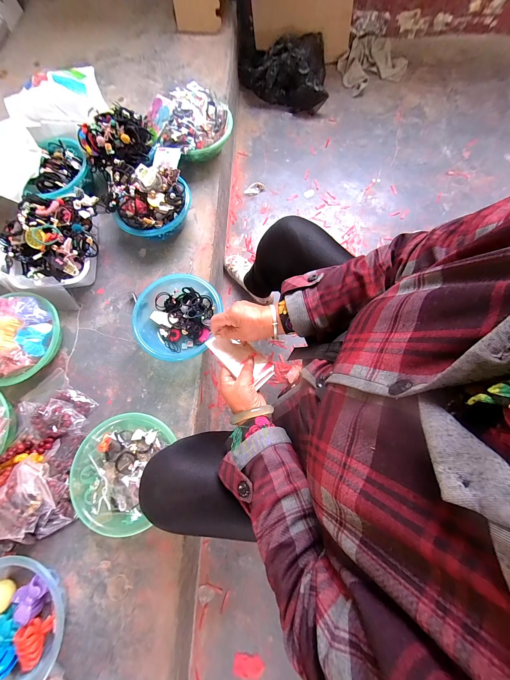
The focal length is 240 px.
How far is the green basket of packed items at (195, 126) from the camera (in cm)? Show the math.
Endpoints: (147, 115), (232, 116)
Physical size ≈ 27.5 cm
Size in pixels = √((232 − 147)² + (116 − 115)²) = 85 px
Distance from the camera = focal length × physical size / size in pixels = 240 × 27.5 / 85 = 77.6 cm
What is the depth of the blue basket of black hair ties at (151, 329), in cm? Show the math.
Endpoints: (132, 311), (222, 311)
Physical size ≈ 24.1 cm
Size in pixels = 222 − 132 = 90 px
Distance from the camera = focal length × physical size / size in pixels = 240 × 24.1 / 90 = 64.3 cm
